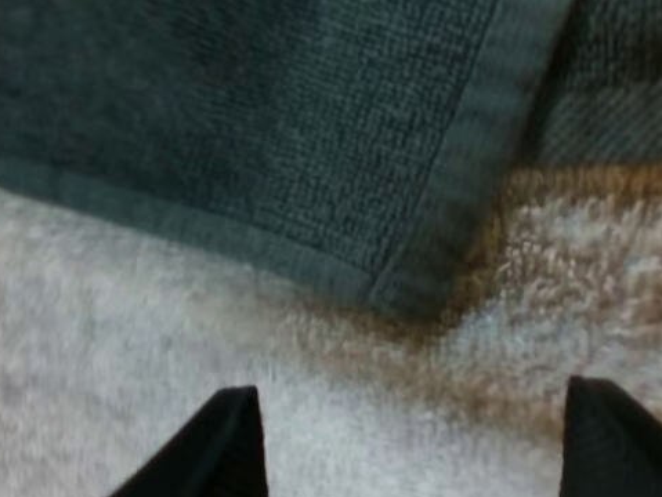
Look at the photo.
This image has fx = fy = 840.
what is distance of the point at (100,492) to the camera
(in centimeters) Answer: around 21.1 cm
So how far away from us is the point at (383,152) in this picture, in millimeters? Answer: around 173 mm
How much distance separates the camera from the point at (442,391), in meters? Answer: around 0.180 m
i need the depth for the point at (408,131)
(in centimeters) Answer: around 17.2 cm
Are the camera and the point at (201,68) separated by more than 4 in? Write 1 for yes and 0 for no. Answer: 1
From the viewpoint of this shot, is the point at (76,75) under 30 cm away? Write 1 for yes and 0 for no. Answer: 1
